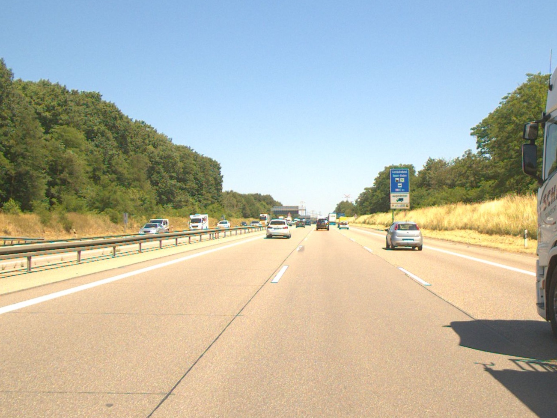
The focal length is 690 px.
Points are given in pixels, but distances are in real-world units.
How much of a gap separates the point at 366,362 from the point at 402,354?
603 millimetres

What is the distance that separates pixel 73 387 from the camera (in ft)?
21.0

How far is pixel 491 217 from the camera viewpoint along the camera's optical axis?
165ft

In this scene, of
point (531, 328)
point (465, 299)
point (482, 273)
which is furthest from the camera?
point (482, 273)

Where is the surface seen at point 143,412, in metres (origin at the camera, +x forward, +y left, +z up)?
(5.69, 1.08, -1.57)

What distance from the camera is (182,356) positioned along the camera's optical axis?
7914 millimetres

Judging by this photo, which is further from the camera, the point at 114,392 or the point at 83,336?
the point at 83,336

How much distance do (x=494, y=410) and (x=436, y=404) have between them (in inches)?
18.6

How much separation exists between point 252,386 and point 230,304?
6.13 m

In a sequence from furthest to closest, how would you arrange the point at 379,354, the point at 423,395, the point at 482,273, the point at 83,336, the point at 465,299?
the point at 482,273
the point at 465,299
the point at 83,336
the point at 379,354
the point at 423,395

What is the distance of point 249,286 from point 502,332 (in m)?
7.50

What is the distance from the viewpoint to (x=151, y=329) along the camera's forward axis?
385 inches

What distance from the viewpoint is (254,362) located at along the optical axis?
7539 mm

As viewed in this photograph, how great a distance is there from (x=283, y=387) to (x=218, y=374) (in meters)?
0.79

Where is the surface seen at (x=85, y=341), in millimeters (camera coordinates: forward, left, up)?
(8797, 2382, -1569)

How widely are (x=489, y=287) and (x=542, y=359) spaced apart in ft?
29.0

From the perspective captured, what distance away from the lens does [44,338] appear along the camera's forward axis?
29.5ft

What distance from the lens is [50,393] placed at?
20.4 ft

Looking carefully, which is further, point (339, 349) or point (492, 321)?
point (492, 321)

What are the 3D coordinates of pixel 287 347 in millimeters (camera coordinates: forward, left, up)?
(8340, -109, -1587)

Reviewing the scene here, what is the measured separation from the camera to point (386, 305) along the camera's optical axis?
12.5m

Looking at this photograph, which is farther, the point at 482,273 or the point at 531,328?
the point at 482,273

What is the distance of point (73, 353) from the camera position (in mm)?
8036
